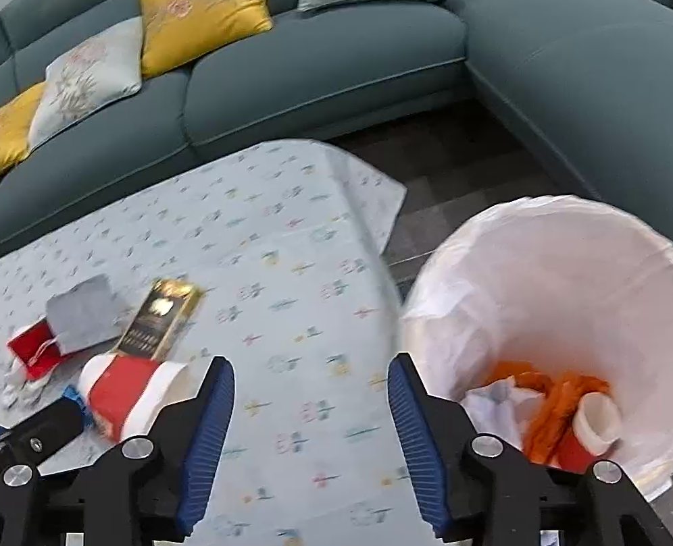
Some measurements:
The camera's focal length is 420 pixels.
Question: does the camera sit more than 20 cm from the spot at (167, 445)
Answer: Nope

